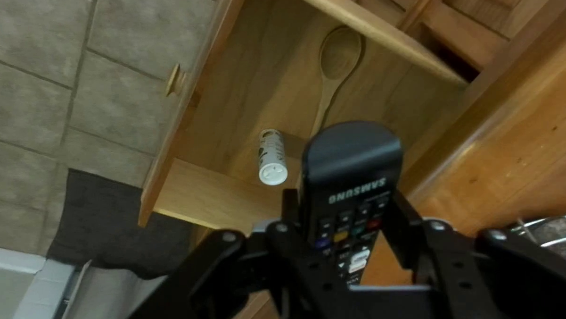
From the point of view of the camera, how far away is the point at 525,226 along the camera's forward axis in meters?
0.335

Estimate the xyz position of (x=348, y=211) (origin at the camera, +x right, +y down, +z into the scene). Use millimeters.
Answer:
(28, 23, 151)

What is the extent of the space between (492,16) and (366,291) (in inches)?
15.11

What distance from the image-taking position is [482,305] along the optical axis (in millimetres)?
79

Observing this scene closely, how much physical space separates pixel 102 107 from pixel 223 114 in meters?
0.840

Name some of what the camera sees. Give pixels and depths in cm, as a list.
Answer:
- white shaker [272,154]: 50.1 cm
- countertop [517,181]: 31.5 cm
- wooden spoon [340,54]: 48.4 cm

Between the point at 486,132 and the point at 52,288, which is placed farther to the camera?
the point at 52,288

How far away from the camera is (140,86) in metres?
1.147

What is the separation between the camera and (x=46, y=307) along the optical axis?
1.487m

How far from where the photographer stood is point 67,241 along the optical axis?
1559 millimetres

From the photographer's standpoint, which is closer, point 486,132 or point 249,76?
point 486,132

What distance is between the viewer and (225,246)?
4.42 inches

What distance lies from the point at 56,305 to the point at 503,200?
1.795 m

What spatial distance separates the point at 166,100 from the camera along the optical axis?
3.888 feet

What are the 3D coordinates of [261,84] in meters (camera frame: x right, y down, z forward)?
(-0.032, -0.109, 0.505)

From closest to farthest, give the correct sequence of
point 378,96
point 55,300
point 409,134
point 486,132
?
point 486,132
point 378,96
point 409,134
point 55,300

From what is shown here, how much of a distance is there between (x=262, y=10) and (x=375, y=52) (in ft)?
0.552

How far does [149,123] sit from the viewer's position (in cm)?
123.2
